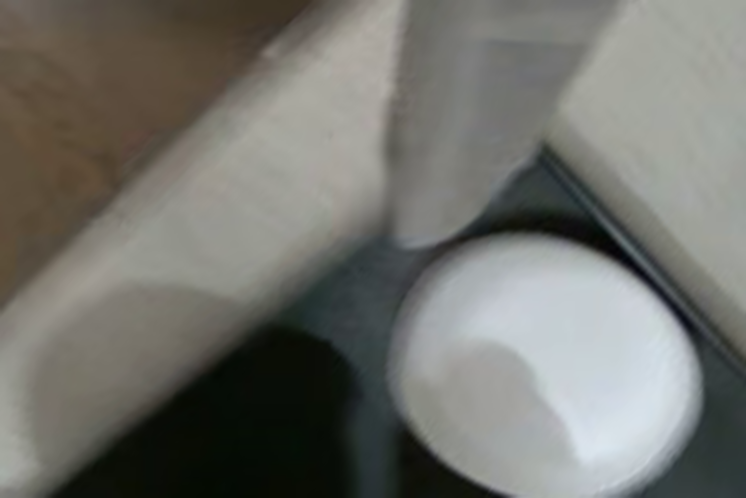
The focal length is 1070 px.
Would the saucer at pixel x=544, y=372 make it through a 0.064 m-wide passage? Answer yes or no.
No
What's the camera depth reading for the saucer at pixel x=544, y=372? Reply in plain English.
Seen from the camera, the saucer at pixel x=544, y=372 lies at a depth of 0.408 m.
